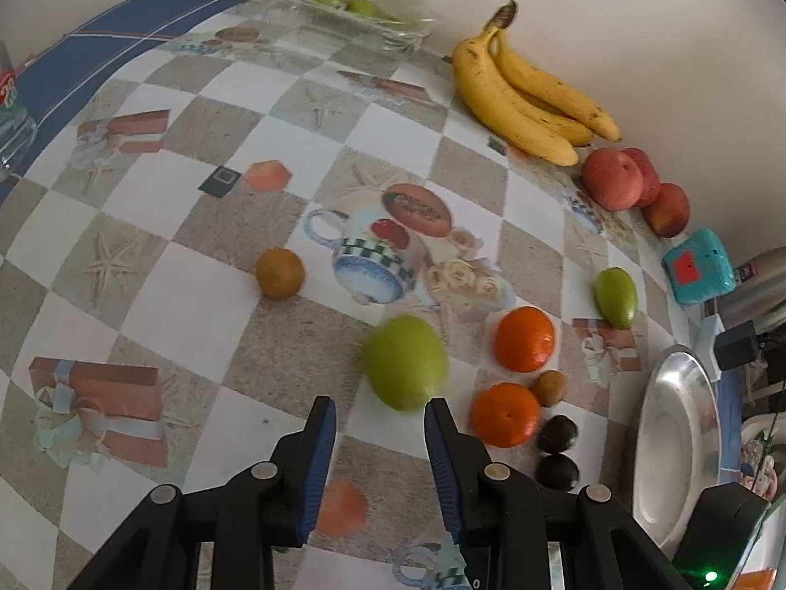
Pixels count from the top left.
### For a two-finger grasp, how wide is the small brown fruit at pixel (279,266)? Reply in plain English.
0.024m, roughly.

